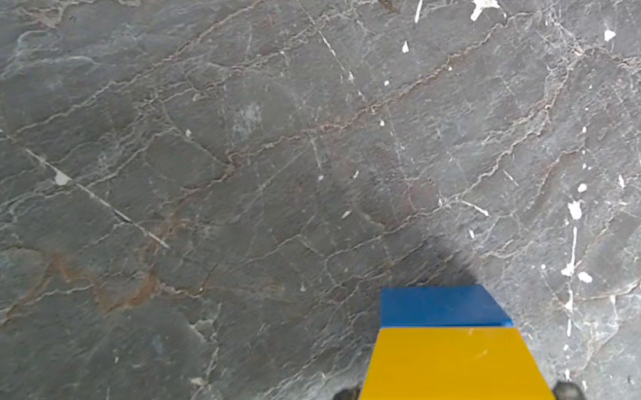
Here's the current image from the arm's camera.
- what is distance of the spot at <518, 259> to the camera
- It's about 16.3 cm away.
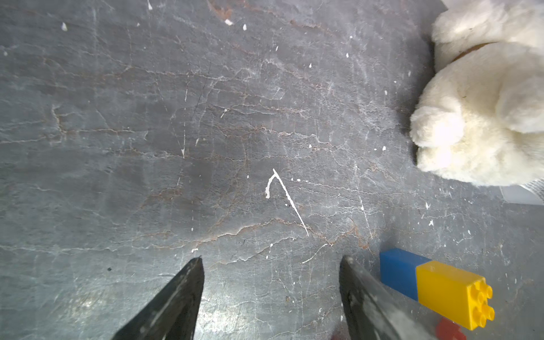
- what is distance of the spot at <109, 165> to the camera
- It's about 12.6 cm away.
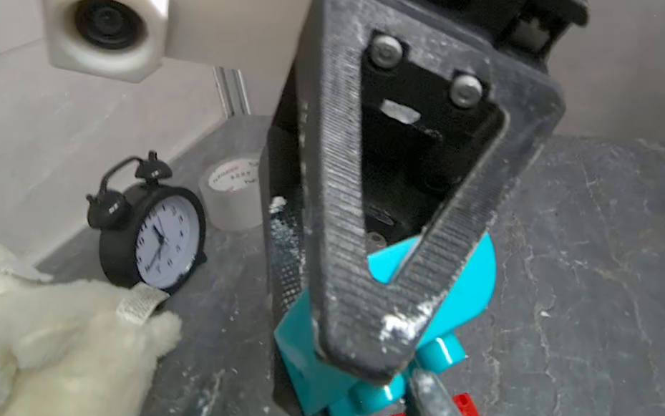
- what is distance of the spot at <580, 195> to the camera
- It's about 53.4 cm away.
